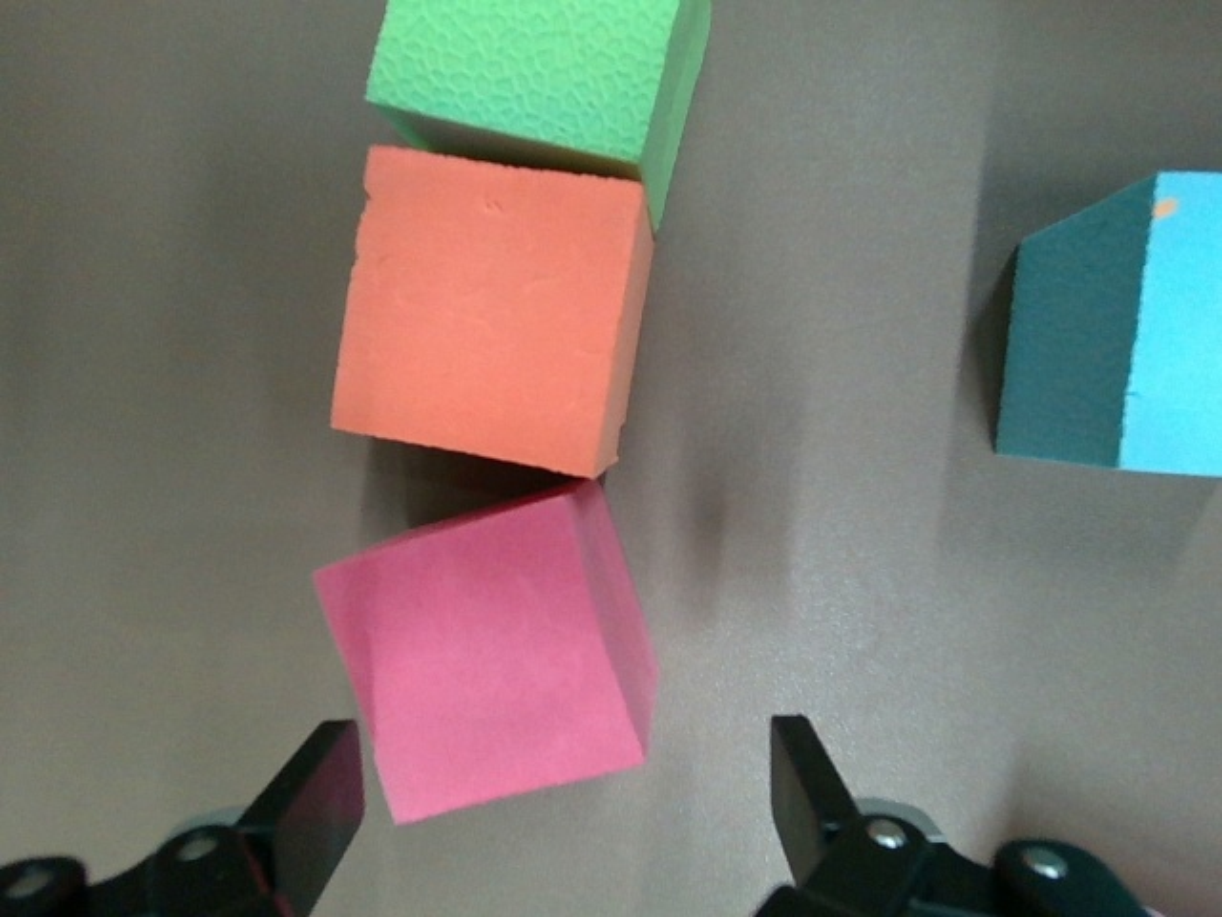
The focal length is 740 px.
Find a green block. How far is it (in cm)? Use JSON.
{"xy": [535, 77], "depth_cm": 15.0}
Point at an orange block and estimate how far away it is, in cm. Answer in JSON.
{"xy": [489, 337], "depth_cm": 15.4}
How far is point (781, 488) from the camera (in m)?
0.208
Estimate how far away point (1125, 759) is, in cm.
20.5
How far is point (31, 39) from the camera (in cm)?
21.8
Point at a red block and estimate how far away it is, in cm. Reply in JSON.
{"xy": [489, 650], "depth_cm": 15.2}
